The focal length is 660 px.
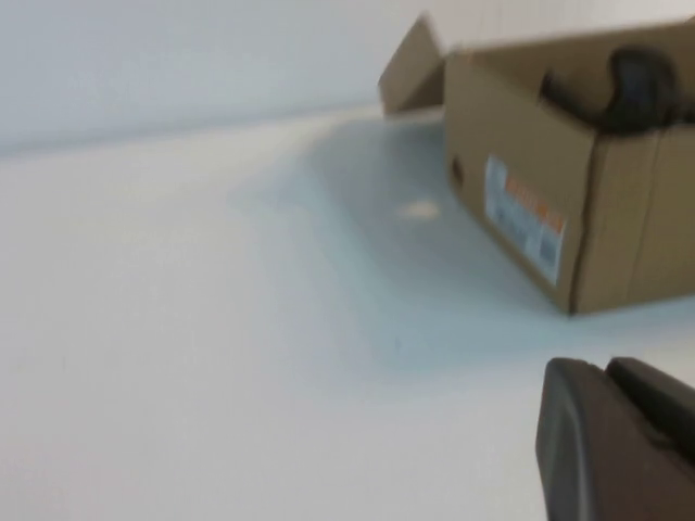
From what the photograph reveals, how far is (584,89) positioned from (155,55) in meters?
0.409

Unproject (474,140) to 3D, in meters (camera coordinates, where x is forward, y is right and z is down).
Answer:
(0.495, 0.098, -0.101)

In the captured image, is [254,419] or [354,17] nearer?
[254,419]

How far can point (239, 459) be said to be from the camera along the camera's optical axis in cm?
33.0

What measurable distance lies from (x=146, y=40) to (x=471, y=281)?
42.1 centimetres

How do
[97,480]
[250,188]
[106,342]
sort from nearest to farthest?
[97,480]
[106,342]
[250,188]

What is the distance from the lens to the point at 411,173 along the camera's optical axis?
599 mm

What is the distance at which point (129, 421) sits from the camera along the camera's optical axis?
356 mm

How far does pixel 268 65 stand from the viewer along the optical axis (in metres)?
0.698

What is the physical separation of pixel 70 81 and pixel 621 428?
0.681m

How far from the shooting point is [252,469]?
12.75 inches

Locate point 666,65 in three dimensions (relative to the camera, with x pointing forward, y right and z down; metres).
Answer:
(0.474, 0.230, -0.150)

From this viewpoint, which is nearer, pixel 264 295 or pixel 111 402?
pixel 111 402

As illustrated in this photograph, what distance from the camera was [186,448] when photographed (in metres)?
0.338

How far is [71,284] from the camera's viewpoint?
47.5 centimetres

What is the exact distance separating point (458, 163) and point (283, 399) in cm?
26.8

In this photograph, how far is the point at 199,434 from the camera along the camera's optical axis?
34.5cm

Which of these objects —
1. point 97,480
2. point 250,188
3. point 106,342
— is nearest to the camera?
point 97,480

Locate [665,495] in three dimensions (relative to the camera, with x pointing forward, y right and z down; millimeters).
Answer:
(74, 36, 24)

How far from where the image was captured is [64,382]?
0.386m

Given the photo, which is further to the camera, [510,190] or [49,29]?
[49,29]

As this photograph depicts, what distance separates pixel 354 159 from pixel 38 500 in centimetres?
41.5

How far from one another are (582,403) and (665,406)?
0.036 feet
